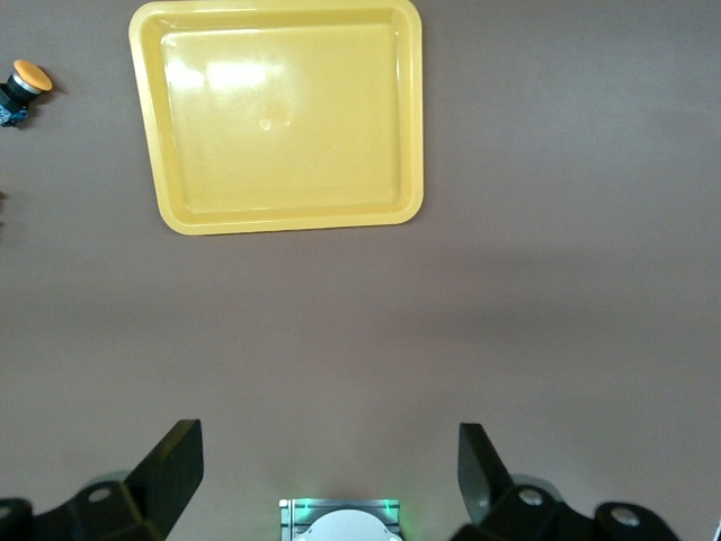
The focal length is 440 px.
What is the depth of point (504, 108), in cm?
56.1
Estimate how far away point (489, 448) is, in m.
0.129
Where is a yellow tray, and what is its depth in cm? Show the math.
Pixel: (282, 104)
Edges: (143, 118), (421, 113)
Apparent size = √((421 − 143)² + (118 − 113)²) = 278 px
Physical size ≈ 34.1 cm
Distance = focal length × physical size / apparent size = 440 × 34.1 / 278 = 54.0 cm
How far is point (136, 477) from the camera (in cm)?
11.4
